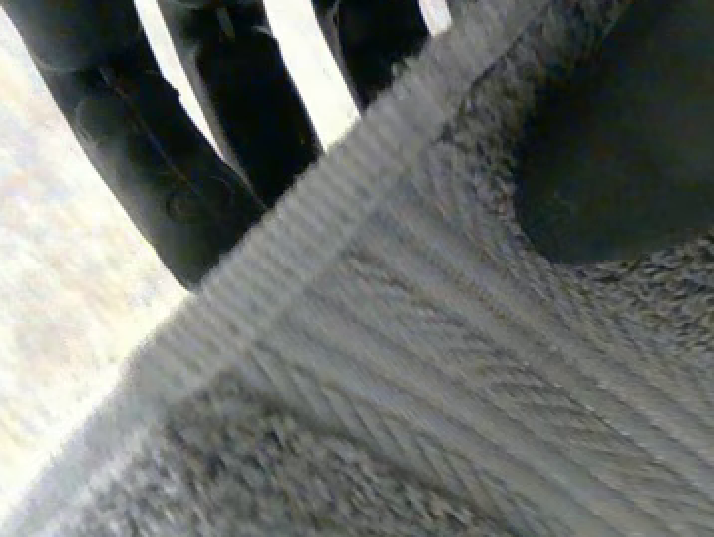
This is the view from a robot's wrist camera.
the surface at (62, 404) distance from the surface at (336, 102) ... 32cm
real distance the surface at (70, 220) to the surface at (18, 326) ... 9cm
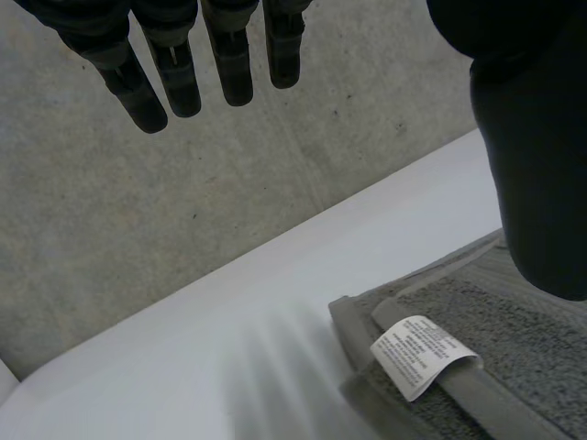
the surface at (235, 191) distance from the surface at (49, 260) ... 31cm
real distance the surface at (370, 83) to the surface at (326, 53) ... 10cm
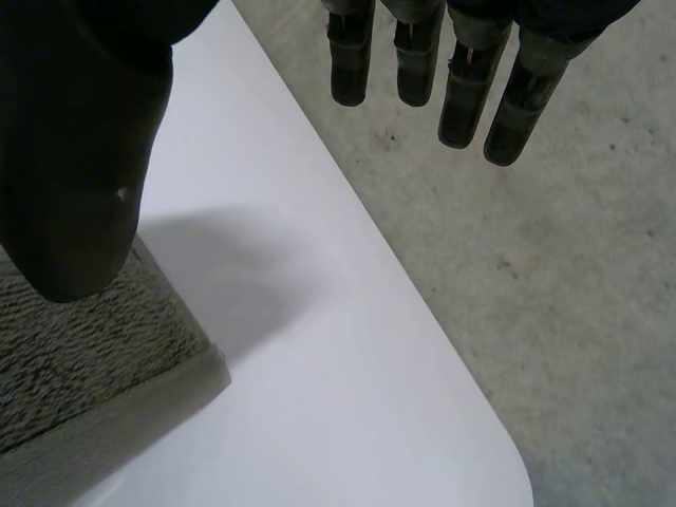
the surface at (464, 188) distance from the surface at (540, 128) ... 10cm
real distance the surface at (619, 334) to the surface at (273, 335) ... 41cm
